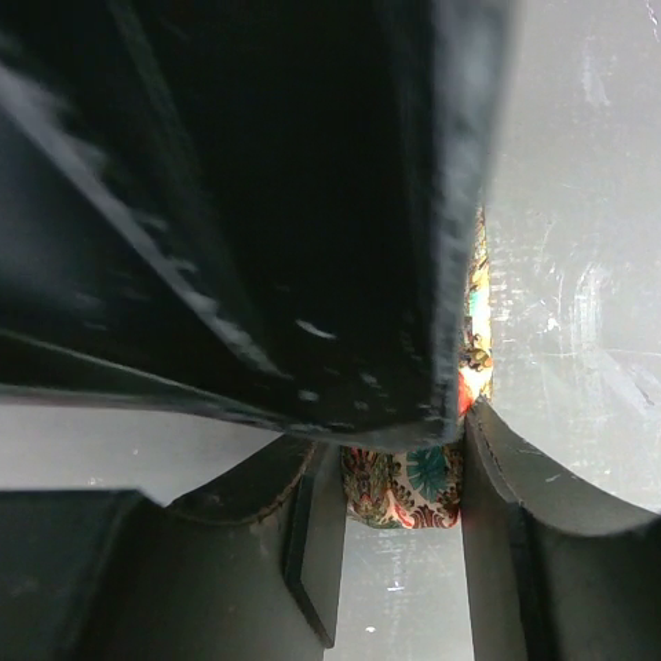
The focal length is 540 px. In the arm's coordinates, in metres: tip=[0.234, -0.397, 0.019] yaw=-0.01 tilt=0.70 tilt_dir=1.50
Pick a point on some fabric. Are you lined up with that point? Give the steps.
Fabric: at (406, 493)
Going straight down, the gripper lands at: (402, 394)
Error right in the picture ≈ 0.000 m
Error up in the picture ≈ -0.015 m
Picture right, in the arm's axes = (cos(yaw), sin(yaw)) = (cos(-0.01), sin(-0.01)) = (1.000, -0.010)
Picture up, in the arm's axes = (-sin(yaw), cos(yaw)) = (0.010, 1.000)
Move = error right · picture right + error up · picture up = 0.000 · (1.000, -0.010) + (-0.015) · (0.010, 1.000) = (0.000, -0.015) m
New position = tip + move = (0.234, -0.397) + (0.000, -0.015) = (0.234, -0.412) m
Distance to move = √(0.000² + (-0.015)²) = 0.015 m
Lined up (within 0.02 m)? 0.015 < 0.02, so yes
